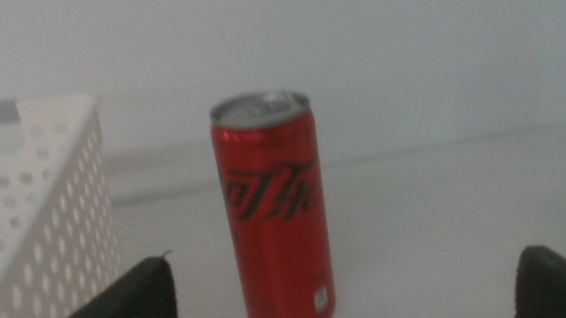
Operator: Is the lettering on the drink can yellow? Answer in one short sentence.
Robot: No, the large lettering on the can is black.
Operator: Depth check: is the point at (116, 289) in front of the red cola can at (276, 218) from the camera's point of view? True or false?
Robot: true
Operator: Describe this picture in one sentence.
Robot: A slim red drink can with black lettering stands on a pale surface, with a white perforated container to its left and dark gripper tips at the lower edges.
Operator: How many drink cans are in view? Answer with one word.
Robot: One
